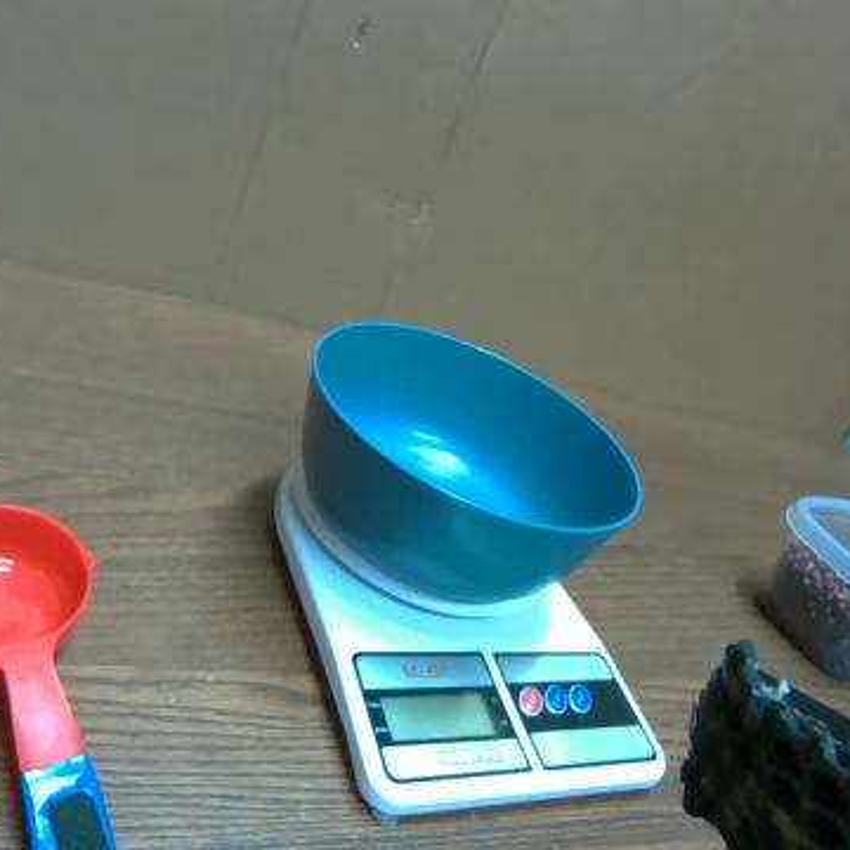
What's the sideways correction so the jaws line up with the white scale @ column 487, row 707 in cm? Return JSON. Positive means right. -> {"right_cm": 6.0}
How far in front of the tool tip does the blue bowl @ column 471, row 475 sit along the gripper's axis, ignoring sideways offset in cm? Return JSON. -> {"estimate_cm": 31.9}
Left or right of the gripper: the blue bowl @ column 471, row 475? Return JSON. -> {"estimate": "right"}
Which way, up or down in the wrist camera picture, should the jaws move so they point straight at the white scale @ column 487, row 707? Return JSON. -> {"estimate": "down"}
How far forward of the tool tip is the white scale @ column 487, row 707, along the tool axis in cm? Return JSON. -> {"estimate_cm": 17.0}
